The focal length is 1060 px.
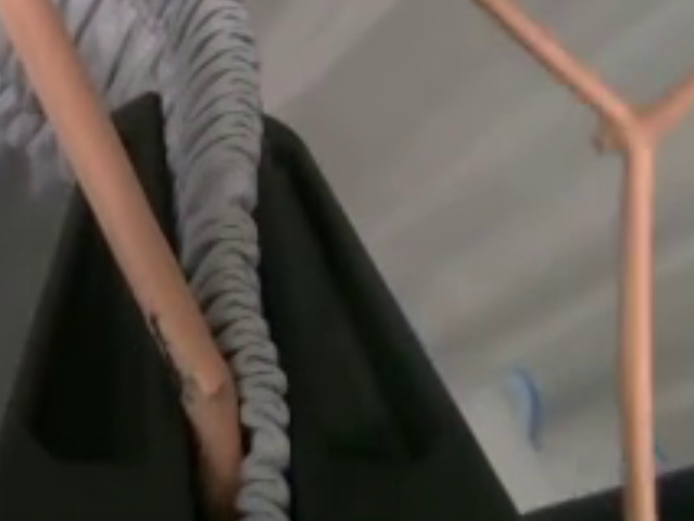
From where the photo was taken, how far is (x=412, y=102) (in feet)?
3.60

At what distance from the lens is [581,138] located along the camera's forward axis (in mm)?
1082

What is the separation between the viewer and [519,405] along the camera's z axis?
1556 millimetres

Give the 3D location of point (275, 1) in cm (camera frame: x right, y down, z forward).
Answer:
(-6.8, -24.3, 98.3)

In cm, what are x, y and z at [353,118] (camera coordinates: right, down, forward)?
(0.2, -14.8, 111.7)

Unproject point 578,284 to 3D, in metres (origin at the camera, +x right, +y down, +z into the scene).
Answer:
(0.249, 0.024, 1.284)

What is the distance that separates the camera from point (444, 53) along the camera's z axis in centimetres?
103.0

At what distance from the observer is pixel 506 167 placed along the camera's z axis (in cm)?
114.7

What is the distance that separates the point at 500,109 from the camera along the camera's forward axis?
42.50 inches

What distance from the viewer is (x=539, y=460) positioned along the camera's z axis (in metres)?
1.57

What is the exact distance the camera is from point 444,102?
3.578 ft

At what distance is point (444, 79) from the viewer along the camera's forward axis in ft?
3.49
